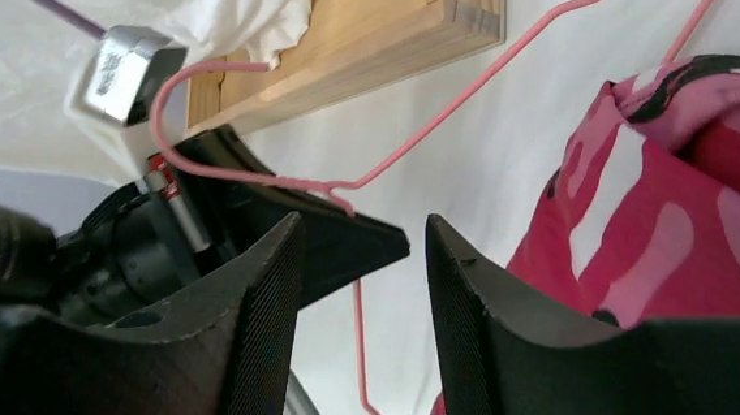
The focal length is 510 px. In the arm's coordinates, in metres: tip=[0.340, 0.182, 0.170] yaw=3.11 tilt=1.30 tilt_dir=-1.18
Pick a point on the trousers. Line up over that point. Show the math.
Trousers: pixel (684, 203)
Where the gripper would land: (582, 240)
Gap right in the picture ≈ 0.047 m
Gap up in the picture ≈ 0.009 m
Picture right, in the arm's axes = (cos(yaw), sin(yaw)) = (cos(3.11), sin(3.11)) = (-1.000, 0.032)
Picture up, in the arm's axes = (-sin(yaw), cos(yaw)) = (-0.032, -1.000)
Move = gap right * picture right + gap up * picture up = 0.047 * (-1.000, 0.032) + 0.009 * (-0.032, -1.000) = (-0.047, -0.007) m
Target = tip + move = (0.340, 0.182) + (-0.047, -0.007) = (0.293, 0.175) m
Distance to move = sqrt((-0.047)^2 + (-0.007)^2) = 0.048 m
Lined up before the move (within 0.02 m)? 0.048 >= 0.02, so no
